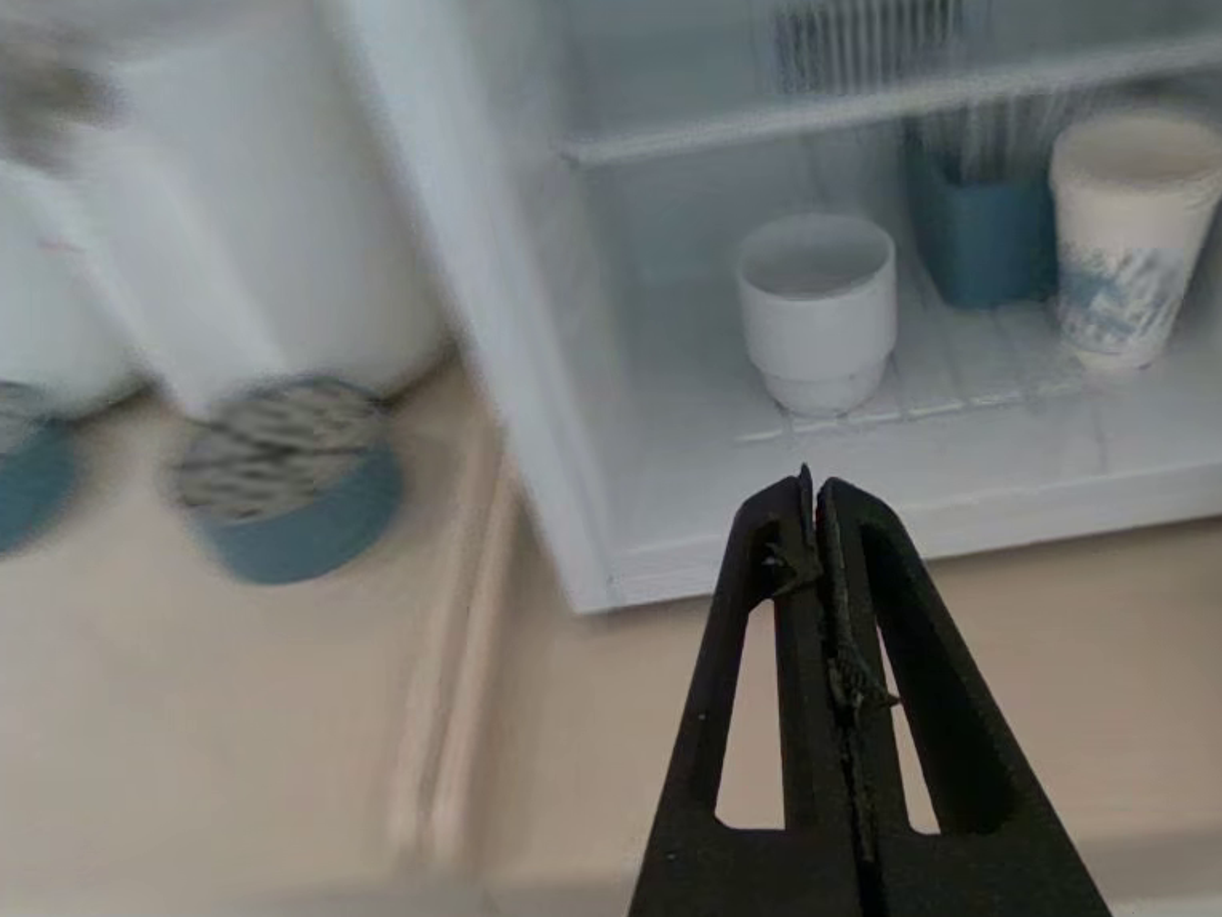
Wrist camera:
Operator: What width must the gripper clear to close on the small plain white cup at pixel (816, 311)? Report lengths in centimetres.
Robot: The real-world width of the small plain white cup at pixel (816, 311) is close to 6.9 cm.
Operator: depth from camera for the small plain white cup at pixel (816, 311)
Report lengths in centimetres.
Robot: The image puts the small plain white cup at pixel (816, 311) at a depth of 45.0 cm.
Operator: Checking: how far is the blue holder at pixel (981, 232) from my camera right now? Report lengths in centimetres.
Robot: The blue holder at pixel (981, 232) has a depth from the camera of 49.4 cm.
